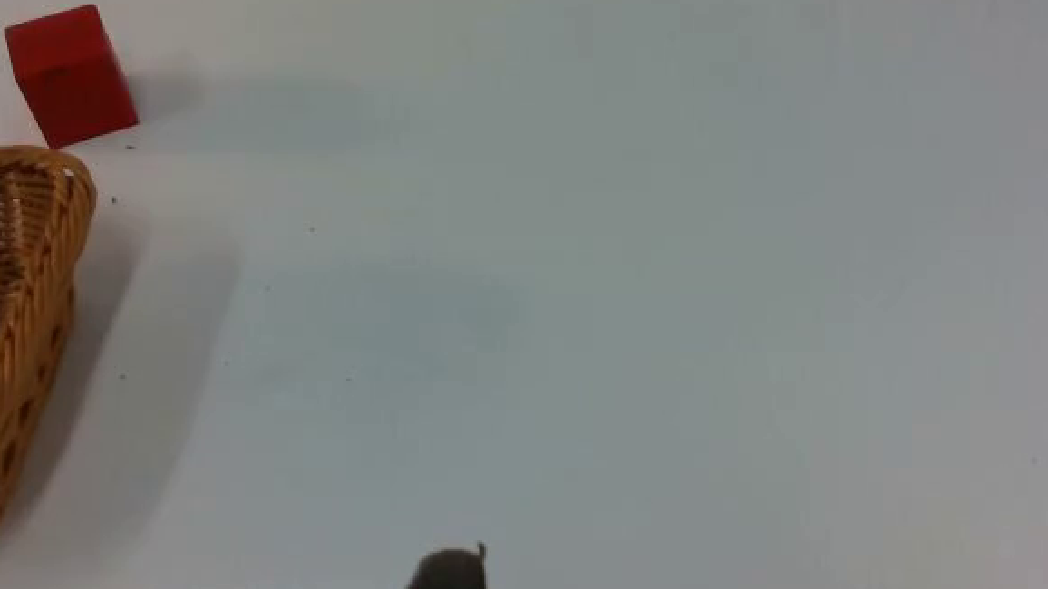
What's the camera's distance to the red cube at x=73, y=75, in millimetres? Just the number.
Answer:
575
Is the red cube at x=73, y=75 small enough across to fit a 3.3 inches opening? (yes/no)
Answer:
yes
